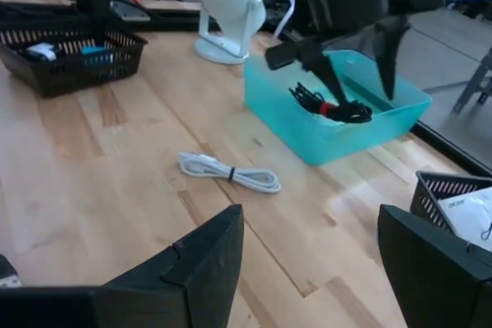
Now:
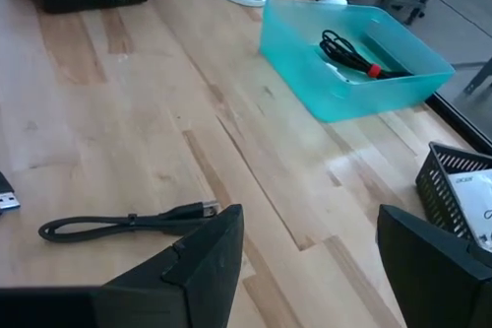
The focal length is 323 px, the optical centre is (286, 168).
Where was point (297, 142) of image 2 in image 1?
[290, 187]
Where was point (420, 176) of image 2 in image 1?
[413, 205]
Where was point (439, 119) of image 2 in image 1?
[426, 146]
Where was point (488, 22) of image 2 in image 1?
[464, 44]
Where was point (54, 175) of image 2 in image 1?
[56, 252]
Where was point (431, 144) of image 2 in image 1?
[418, 173]
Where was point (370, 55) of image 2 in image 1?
[352, 94]
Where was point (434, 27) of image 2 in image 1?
[413, 55]
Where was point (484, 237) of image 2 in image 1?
hidden
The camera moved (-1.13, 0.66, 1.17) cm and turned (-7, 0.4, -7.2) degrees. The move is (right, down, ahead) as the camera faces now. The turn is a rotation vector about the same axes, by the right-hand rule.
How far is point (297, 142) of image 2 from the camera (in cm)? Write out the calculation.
Same point in image 1: (290, 187)
Lens distortion: small
Without the rotation = (290, 187) rotated by (7, -0.4, 7.2) degrees = (288, 148)
Shift in x = 288 - 297 = -9 px, too small to triangulate
Depth by eye ~ 35.9 cm
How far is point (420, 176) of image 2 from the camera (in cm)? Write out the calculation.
Same point in image 1: (413, 205)
Lens distortion: small
Without the rotation = (413, 205) rotated by (7, -0.4, 7.2) degrees = (406, 181)
Shift in x = 406 - 420 = -14 px
Pixels from centre = 406 - 286 = 120 px
Depth = (focal length * move right - pixels from centre * move ahead) / shift = (323 * (-1.13) - 120 * 1.17) / (-14) = (-364.99 - 140.4) / (-14) = -505.39 / (-14) = 36.1 cm
